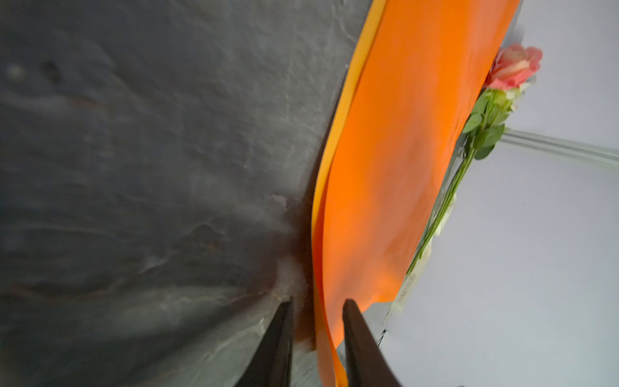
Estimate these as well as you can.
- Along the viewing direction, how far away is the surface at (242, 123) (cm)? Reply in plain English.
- The camera's distance to the surface at (242, 123) comes out to 6.2 cm.
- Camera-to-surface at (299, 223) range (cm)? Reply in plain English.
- The scene depth at the surface at (299, 223) is 10.2 cm.
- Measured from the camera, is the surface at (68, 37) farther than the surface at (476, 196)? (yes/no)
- No.
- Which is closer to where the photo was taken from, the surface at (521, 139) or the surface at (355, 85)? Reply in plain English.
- In this photo, of the surface at (521, 139) and the surface at (355, 85), the one closer to the camera is the surface at (355, 85).
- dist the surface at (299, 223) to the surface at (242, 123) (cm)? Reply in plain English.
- The real-world distance between the surface at (299, 223) and the surface at (242, 123) is approximately 5.3 cm.
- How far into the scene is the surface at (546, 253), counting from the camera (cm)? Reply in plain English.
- From the viewpoint of this photo, the surface at (546, 253) is 59.9 cm away.
